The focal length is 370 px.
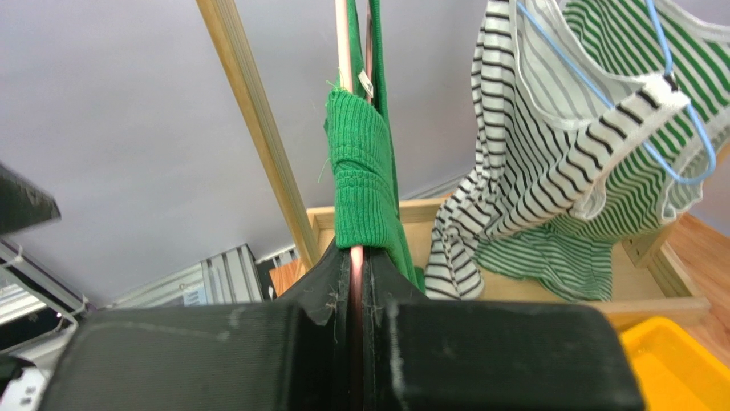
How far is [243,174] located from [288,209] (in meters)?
0.179

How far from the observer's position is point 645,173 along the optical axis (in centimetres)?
37.9

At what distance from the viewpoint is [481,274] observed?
0.602m

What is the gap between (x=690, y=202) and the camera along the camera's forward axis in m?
0.355

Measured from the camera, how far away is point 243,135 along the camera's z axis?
1.914ft

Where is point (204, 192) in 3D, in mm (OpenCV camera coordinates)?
(-263, -20, 619)

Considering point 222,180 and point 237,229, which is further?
point 237,229

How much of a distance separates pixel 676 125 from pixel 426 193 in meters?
0.502

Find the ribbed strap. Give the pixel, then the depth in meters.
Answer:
(360, 171), 0.119 meters

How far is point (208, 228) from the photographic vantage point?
2.183ft

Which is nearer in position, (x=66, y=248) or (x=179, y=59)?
(x=179, y=59)

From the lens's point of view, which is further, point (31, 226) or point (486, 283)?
point (486, 283)

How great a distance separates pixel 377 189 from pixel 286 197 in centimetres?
37.4

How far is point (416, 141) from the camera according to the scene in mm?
736

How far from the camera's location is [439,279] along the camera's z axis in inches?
21.70

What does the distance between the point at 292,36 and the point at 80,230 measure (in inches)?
17.49

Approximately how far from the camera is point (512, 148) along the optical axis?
48.1cm

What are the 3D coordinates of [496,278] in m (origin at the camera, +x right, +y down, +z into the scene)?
(0.221, 0.121, 0.594)
